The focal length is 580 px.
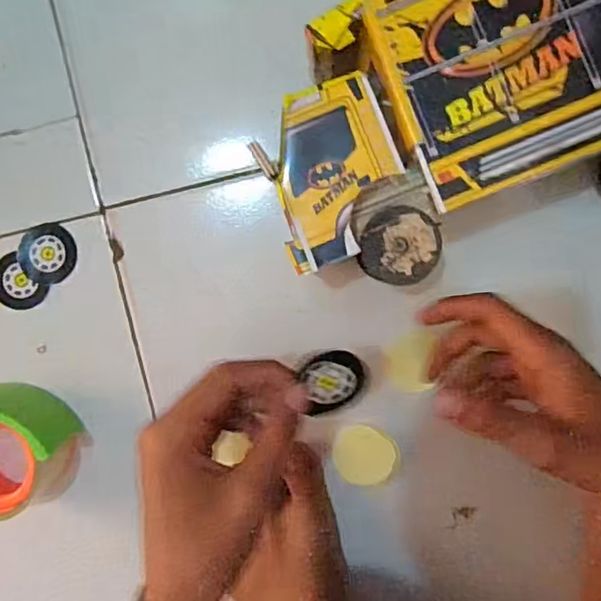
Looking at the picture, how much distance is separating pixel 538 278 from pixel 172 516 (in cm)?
31.6

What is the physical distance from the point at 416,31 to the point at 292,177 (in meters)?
0.107

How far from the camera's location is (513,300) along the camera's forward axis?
1.476 ft

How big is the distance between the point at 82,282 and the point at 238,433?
7.78 inches

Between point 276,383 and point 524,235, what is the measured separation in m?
0.240

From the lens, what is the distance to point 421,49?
0.312 meters

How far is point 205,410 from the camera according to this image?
12.29 inches

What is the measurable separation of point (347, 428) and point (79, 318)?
23.8cm

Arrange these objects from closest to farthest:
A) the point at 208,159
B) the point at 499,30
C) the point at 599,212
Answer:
the point at 499,30 < the point at 599,212 < the point at 208,159

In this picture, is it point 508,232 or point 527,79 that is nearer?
point 527,79

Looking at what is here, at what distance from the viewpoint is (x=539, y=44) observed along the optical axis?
305 mm

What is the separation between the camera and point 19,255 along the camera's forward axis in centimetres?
46.6

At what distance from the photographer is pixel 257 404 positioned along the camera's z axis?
324 mm

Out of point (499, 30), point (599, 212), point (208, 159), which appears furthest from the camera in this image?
point (208, 159)

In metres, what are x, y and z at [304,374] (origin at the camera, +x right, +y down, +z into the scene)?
(0.003, 0.042, 0.333)

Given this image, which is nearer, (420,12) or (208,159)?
(420,12)

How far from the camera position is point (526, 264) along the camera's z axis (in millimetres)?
446

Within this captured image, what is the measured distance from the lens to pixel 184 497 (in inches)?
11.81

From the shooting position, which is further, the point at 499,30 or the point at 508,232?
the point at 508,232

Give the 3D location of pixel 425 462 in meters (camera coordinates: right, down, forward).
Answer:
(0.100, 0.129, 0.468)

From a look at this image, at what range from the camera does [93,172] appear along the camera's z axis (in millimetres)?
459

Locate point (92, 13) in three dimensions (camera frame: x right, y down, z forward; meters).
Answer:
(-0.171, -0.237, 0.464)

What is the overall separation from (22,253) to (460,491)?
15.73 inches
